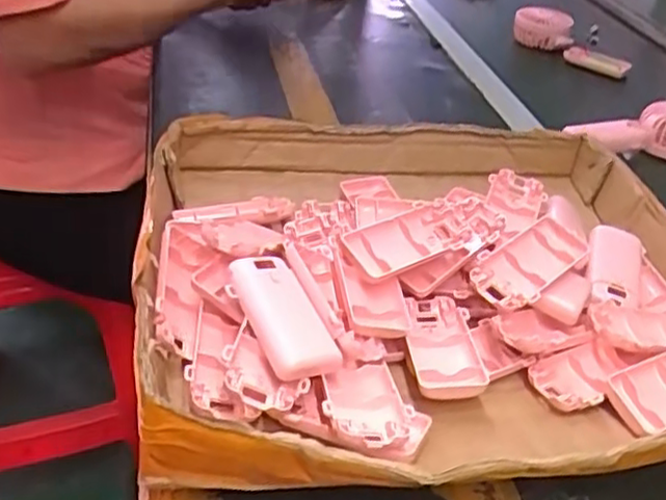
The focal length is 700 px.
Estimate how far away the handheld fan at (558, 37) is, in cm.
99.7
